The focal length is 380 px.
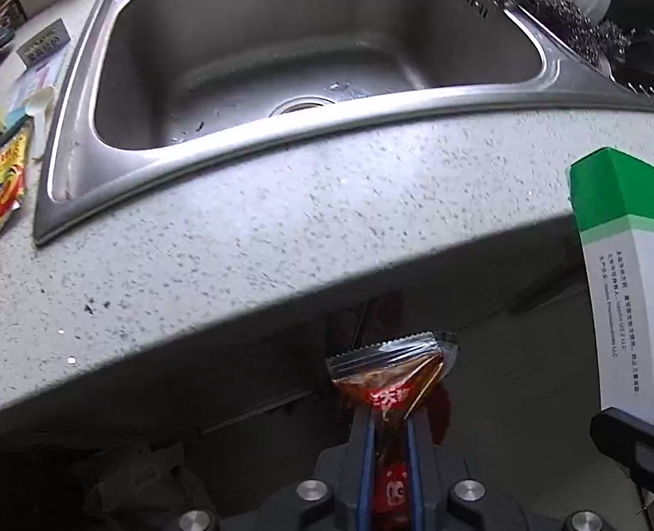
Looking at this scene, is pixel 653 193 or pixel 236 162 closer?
pixel 653 193

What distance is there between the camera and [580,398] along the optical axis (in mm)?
843

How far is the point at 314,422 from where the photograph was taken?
833mm

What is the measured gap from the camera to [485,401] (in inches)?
33.45

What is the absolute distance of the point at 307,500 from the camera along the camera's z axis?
0.224 feet

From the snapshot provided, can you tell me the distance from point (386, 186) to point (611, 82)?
0.920 ft

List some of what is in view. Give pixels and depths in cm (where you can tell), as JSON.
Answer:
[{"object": "speckled counter", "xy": [259, 248], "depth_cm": 18.5}, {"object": "red sauce packet", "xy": [392, 382], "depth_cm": 11.2}, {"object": "steel sink", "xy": [91, 105]}, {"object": "yellow sachet", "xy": [0, 183]}]

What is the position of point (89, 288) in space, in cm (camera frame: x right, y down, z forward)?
(-13.1, 0.8, 17.8)

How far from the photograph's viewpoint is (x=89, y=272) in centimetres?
18.2

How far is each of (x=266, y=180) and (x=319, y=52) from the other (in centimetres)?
41.6

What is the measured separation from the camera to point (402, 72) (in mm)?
499

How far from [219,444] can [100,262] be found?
76.5 cm

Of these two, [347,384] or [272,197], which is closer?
[347,384]

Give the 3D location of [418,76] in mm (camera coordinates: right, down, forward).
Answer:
(118, -273, 485)

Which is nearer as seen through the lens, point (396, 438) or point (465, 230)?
point (396, 438)

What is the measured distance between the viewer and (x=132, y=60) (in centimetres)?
34.9

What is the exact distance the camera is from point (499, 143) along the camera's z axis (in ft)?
0.70

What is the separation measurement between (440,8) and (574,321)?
3.054ft
